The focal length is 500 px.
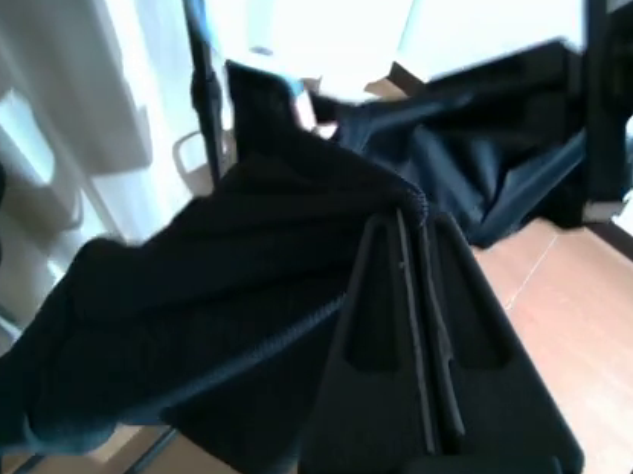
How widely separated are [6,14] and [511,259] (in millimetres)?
1304

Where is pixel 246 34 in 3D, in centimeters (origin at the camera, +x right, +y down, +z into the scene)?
(-13.9, -41.2, 103.6)

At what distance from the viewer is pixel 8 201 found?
884mm

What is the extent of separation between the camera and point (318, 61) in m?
1.32

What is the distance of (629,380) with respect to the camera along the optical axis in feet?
4.25

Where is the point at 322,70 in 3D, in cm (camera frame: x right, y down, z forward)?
(2.0, -45.2, 136.3)

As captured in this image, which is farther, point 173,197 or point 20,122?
point 173,197

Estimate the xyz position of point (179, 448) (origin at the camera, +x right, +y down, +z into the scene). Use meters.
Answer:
(-0.305, 0.477, 1.148)

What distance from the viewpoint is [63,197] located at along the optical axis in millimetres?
912

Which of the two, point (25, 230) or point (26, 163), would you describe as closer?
point (26, 163)

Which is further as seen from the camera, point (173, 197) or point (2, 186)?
point (173, 197)

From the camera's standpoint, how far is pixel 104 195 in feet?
3.62

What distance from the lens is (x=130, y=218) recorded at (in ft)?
3.92

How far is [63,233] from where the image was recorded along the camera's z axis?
1011 mm

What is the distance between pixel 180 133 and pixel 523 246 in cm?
103.2

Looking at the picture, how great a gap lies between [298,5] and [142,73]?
1.236ft

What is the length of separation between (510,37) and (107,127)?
104.5 centimetres

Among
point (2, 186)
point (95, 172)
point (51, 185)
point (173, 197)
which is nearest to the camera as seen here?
point (2, 186)

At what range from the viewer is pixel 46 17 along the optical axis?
2.348 ft

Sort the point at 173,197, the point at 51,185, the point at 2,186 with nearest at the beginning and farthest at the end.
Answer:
the point at 2,186
the point at 51,185
the point at 173,197

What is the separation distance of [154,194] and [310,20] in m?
0.53

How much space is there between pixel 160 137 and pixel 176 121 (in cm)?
4.9

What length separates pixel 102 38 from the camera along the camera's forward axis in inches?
29.62
